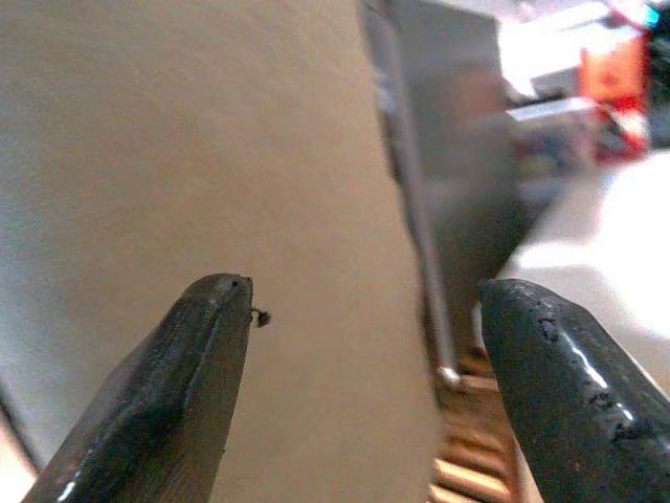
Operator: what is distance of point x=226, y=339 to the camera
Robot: From the lens, point x=226, y=339 is about 0.080 metres away.
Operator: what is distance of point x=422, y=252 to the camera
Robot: From the lens, point x=422, y=252 is about 0.497 metres away.
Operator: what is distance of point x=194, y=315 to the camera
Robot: From the lens, point x=194, y=315 is about 0.074 metres away.
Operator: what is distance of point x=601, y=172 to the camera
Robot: From the lens, point x=601, y=172 is about 0.861 metres away.
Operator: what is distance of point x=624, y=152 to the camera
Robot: From the lens, point x=624, y=152 is about 0.879 metres away.
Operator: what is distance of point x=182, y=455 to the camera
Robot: From the lens, point x=182, y=455 is about 0.061 metres away.
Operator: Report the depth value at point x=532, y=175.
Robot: The camera sees point x=532, y=175 at a depth of 0.858 metres.
